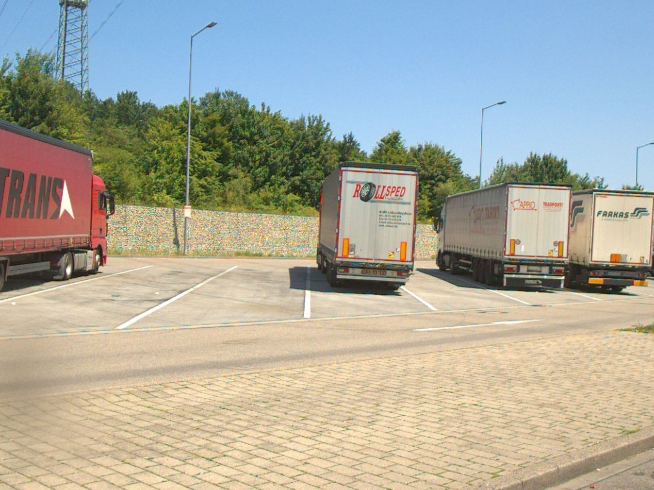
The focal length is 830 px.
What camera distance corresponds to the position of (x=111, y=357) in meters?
11.3

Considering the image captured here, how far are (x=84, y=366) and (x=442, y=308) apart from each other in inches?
563

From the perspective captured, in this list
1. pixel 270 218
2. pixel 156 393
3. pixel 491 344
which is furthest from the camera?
pixel 270 218

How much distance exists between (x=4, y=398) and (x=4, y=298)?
1271cm

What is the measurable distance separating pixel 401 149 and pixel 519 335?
5647cm

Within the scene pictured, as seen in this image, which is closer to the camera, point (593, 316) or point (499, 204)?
point (593, 316)

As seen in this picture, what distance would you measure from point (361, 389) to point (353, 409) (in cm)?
106

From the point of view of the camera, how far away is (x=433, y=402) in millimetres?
7766

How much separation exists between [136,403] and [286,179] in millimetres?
52736

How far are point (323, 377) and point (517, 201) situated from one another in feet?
80.1

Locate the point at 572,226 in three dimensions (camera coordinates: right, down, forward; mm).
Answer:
(9398, -687, 31962)

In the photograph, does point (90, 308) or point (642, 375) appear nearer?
point (642, 375)

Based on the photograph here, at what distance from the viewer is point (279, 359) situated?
36.8ft

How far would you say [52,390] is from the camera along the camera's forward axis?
8640mm

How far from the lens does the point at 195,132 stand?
5458 centimetres

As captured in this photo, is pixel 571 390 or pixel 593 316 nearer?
pixel 571 390

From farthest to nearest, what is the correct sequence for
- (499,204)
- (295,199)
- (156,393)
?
(295,199)
(499,204)
(156,393)

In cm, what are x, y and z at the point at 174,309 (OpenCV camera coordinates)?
(-352, 141, 1917)

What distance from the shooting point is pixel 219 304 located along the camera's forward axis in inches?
829

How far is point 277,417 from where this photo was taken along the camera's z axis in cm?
697

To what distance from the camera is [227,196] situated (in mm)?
53923

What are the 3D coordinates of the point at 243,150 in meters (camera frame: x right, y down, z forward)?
(-5.64, -6.15, 56.53)

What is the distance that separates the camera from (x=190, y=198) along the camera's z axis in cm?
5201
